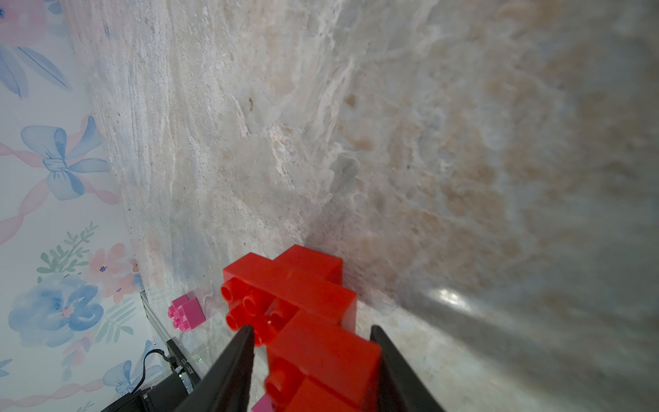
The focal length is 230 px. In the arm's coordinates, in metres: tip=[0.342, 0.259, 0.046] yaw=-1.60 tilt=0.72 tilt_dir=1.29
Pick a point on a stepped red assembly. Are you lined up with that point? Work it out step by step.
Stepped red assembly: at (303, 285)
Spot straight below the gripper: (358, 296)
Offset right in the picture ≈ -0.010 m
Offset up in the picture ≈ 0.019 m
Picture right, in the arm's axes = (cos(yaw), sin(yaw)) = (cos(-1.60), sin(-1.60)) = (-0.029, -1.000)
Picture up, in the arm's axes = (-sin(yaw), cos(yaw)) = (1.000, -0.029)
Move = offset right * picture right + offset up * picture up = -0.010 * (-0.029, -1.000) + 0.019 * (1.000, -0.029) = (0.019, 0.009) m
Goal = tip + move = (0.342, 0.259) + (0.019, 0.009) = (0.361, 0.268) m
Distance to move = sqrt(0.019^2 + 0.009^2) = 0.021 m
Lined up (within 0.02 m)? 0.021 >= 0.02, so no
